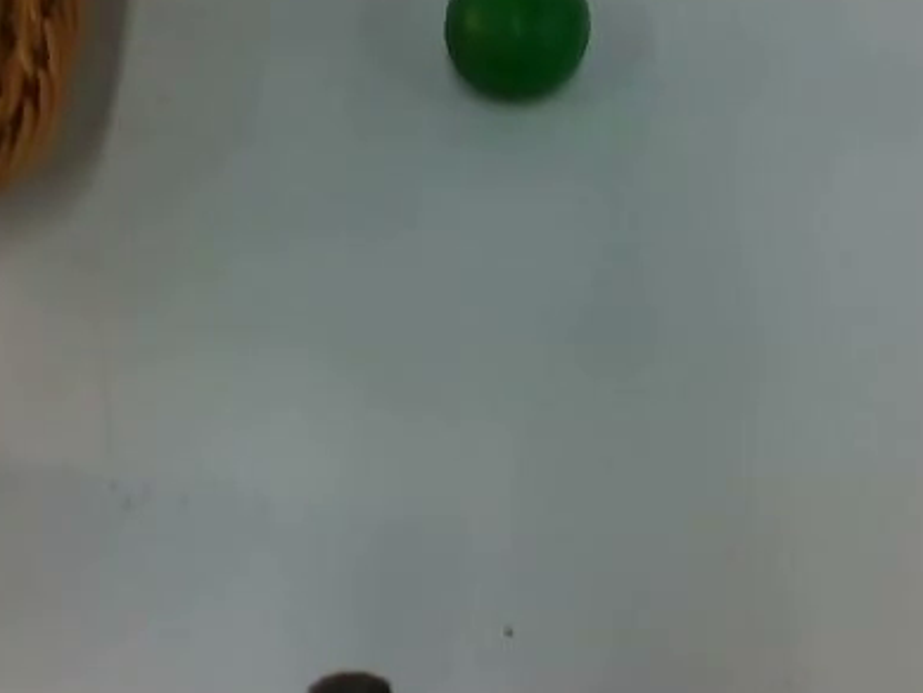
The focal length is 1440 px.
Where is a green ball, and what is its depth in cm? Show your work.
Location: (516, 22)
Endpoints: (447, 26), (589, 26)
Size in the image = 589 − 447 = 142 px
True size ≈ 4.3 cm
Depth = focal length × true size ÷ size in the image = 1440 × 4.3 ÷ 142 = 43.6 cm
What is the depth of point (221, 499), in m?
0.41
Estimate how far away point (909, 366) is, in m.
0.42
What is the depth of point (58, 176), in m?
0.45
